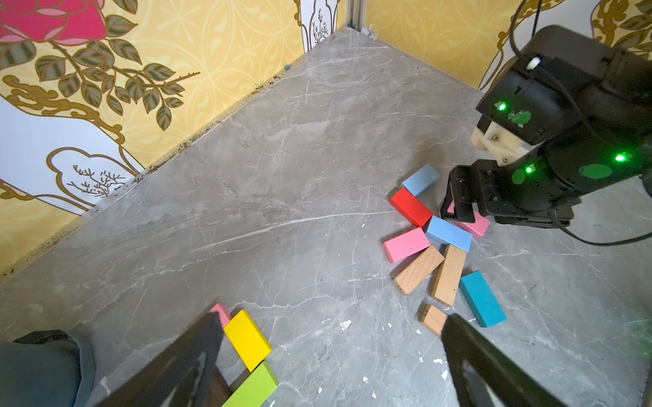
Quick one: fingertip distance to the yellow block at x=247, y=338 (inches)? No need to be exact.
Answer:
9 in
